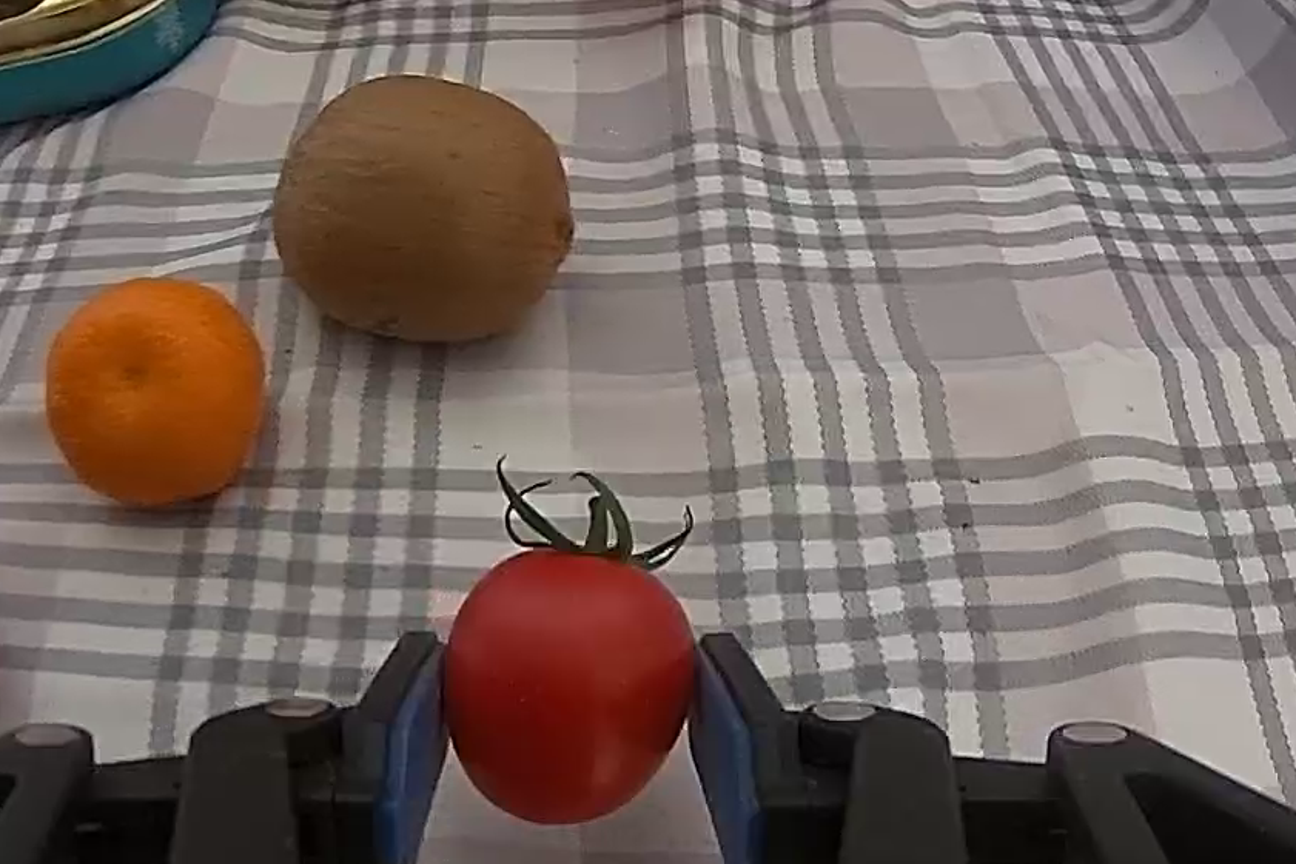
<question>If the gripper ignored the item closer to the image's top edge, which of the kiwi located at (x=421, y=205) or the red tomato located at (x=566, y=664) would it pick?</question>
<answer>the red tomato</answer>
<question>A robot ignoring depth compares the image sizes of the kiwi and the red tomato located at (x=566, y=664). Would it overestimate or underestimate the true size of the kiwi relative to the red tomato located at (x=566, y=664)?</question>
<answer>underestimate</answer>
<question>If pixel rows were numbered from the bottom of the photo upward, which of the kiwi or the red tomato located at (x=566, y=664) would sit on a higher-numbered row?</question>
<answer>the kiwi</answer>
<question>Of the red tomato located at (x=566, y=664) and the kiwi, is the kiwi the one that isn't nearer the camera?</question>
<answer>yes</answer>
